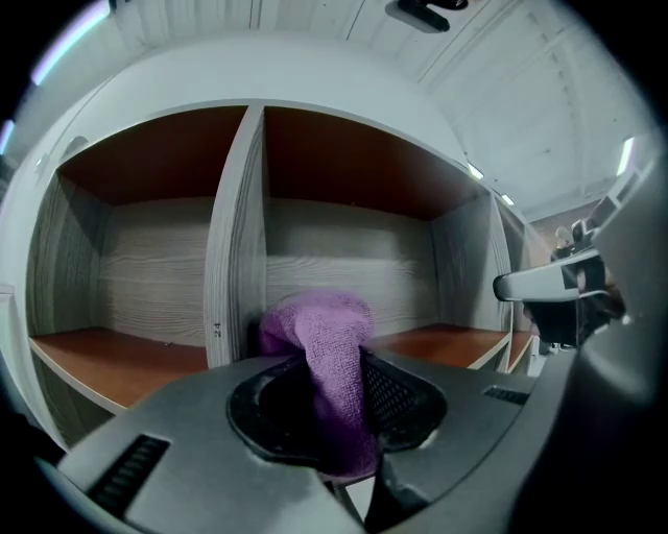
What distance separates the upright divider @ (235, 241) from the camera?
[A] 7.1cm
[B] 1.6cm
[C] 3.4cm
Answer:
[A]
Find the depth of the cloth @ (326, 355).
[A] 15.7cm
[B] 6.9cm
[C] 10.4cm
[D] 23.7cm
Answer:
[B]
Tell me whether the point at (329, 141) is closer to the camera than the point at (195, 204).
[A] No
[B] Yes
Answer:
[B]
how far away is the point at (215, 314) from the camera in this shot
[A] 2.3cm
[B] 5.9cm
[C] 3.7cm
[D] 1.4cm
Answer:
[B]
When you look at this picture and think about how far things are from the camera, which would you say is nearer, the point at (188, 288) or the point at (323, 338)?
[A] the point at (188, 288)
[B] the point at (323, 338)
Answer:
[B]
